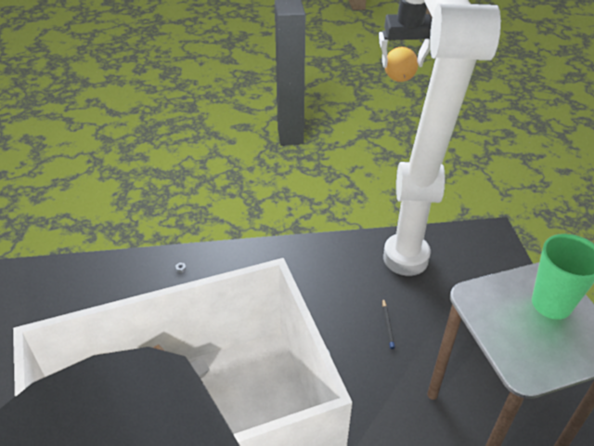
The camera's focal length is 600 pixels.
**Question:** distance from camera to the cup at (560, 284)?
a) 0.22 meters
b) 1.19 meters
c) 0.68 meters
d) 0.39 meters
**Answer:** c

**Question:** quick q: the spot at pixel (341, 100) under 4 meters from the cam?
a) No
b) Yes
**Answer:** b

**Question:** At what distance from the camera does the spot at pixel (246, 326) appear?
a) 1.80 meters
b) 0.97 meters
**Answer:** b

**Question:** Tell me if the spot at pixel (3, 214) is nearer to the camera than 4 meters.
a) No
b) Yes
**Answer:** b

